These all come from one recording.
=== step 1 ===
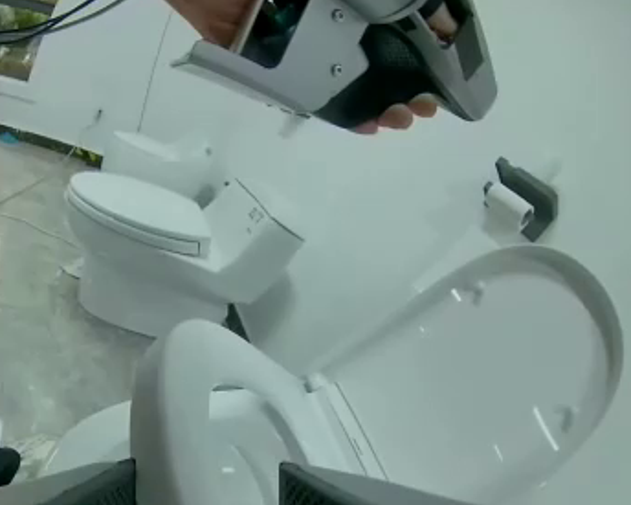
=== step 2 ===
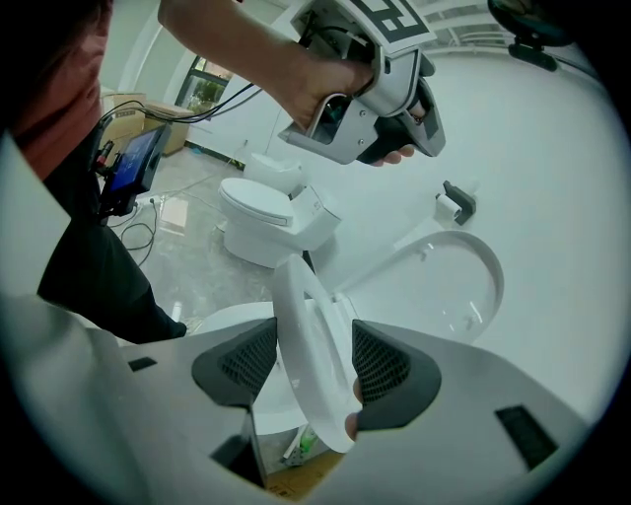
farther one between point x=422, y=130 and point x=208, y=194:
point x=208, y=194
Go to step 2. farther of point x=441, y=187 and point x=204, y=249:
point x=204, y=249
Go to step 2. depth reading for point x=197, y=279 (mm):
679
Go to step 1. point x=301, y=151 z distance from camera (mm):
1375
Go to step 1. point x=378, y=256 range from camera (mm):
920
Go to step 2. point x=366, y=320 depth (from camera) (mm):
488
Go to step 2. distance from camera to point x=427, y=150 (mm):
118
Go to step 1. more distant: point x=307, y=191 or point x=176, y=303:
point x=307, y=191
